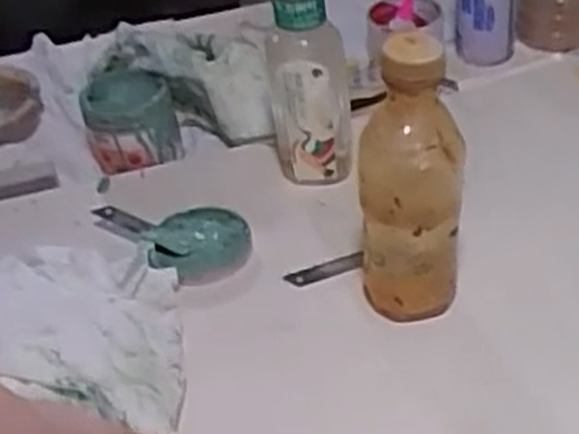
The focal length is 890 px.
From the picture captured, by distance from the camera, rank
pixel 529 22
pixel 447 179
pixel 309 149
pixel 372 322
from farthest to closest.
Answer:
pixel 529 22
pixel 309 149
pixel 372 322
pixel 447 179

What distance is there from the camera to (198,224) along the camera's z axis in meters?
0.768

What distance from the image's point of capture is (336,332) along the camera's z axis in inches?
26.66

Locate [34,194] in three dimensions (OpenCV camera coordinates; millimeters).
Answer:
(-223, -18, 835)

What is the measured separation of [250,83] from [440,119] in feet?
1.066

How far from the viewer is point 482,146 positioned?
833 millimetres

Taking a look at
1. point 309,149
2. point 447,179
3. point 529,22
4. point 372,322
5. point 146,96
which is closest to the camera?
point 447,179

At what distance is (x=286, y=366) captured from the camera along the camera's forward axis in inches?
26.35

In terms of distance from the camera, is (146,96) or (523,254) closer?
(523,254)

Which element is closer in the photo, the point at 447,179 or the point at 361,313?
the point at 447,179

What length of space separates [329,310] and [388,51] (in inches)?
8.58

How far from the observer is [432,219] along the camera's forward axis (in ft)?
1.966

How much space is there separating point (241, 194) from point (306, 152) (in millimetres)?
79

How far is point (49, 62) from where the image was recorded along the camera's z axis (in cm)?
106.7

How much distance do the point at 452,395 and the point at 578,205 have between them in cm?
20.7

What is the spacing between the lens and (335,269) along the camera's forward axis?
72.0 centimetres

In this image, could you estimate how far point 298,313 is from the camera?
0.689 m

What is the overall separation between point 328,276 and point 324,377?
0.294 feet

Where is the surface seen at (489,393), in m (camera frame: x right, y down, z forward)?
(0.147, 0.130, 0.636)

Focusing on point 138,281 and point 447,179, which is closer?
point 447,179

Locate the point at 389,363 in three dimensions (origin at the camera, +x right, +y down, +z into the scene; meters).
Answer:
(0.075, 0.110, 0.662)

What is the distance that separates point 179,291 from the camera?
2.321 ft

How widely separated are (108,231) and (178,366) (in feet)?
0.587
